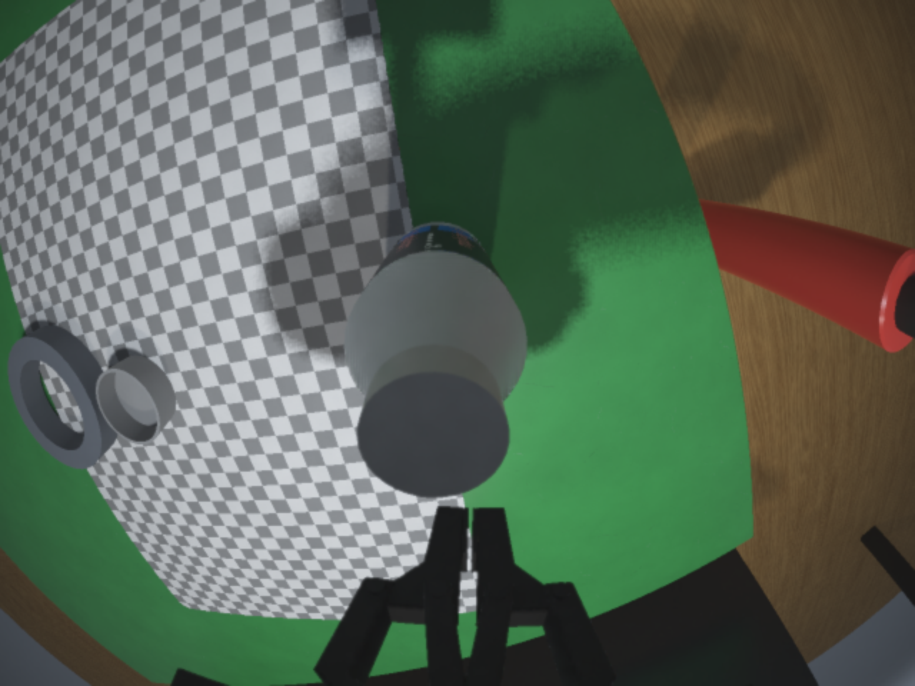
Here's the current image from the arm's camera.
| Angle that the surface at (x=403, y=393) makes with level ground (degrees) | 0 degrees |
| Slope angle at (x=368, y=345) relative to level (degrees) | 65 degrees |
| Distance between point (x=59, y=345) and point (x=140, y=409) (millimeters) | 77 millimetres |
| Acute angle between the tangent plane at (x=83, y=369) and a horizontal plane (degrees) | 89 degrees |
